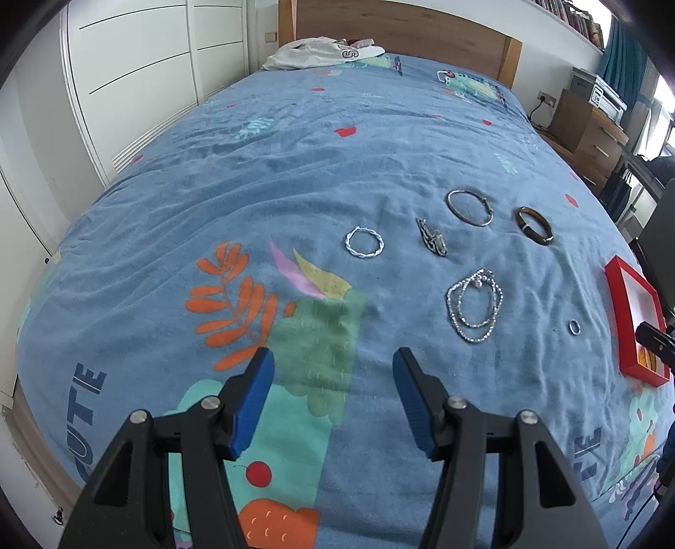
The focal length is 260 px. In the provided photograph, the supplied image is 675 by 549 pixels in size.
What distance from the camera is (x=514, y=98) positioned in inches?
35.39

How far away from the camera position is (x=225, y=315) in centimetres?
21.6

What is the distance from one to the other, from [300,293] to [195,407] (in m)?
0.165

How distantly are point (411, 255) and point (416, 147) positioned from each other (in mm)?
255

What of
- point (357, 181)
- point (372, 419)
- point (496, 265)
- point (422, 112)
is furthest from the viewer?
point (422, 112)

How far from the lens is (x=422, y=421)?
7.4 cm

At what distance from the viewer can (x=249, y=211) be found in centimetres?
27.8

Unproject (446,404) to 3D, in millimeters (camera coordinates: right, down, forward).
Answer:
(37, 39, 73)

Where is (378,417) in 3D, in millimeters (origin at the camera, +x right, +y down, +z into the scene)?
(33, 100, 175)

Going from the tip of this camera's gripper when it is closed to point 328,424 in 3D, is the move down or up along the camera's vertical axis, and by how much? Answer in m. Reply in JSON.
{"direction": "down", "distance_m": 0.068}

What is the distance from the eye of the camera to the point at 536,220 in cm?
31.2

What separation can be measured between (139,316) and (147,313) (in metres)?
0.011

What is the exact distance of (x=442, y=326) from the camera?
21.8 cm

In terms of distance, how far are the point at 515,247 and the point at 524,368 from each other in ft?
0.517

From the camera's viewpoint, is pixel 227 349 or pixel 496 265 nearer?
pixel 227 349

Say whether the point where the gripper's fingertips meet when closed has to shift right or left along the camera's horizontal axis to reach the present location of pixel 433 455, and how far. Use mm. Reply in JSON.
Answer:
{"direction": "right", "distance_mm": 30}

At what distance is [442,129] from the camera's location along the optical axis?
0.474m

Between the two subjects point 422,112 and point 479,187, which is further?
point 422,112

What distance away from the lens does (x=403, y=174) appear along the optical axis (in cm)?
33.5

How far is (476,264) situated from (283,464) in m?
0.268

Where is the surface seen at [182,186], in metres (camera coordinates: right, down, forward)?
(-0.233, -0.151, 0.328)

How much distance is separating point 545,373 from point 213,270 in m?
0.353

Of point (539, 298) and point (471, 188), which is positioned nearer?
point (539, 298)

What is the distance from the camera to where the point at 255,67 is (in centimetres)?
132.6

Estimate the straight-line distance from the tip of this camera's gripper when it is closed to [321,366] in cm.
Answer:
7.3

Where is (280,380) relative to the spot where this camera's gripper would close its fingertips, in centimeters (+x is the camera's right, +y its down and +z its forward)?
(-4.2, 4.0, 6.0)

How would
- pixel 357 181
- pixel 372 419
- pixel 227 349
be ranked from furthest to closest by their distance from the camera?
pixel 357 181
pixel 227 349
pixel 372 419
